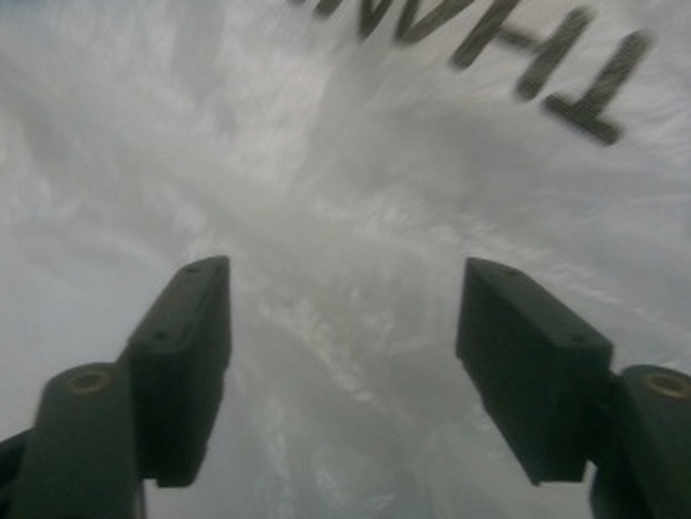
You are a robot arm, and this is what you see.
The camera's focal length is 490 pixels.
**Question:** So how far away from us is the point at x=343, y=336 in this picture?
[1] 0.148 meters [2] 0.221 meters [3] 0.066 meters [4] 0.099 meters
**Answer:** 1

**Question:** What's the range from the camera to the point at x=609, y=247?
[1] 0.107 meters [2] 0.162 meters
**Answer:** 2

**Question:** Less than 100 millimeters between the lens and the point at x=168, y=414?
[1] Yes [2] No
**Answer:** 1

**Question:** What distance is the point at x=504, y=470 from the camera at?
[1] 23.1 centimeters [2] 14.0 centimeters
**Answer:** 2

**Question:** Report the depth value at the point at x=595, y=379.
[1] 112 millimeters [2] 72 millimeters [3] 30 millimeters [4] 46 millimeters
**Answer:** 2

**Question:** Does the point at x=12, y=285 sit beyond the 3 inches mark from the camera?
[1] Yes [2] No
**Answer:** 1

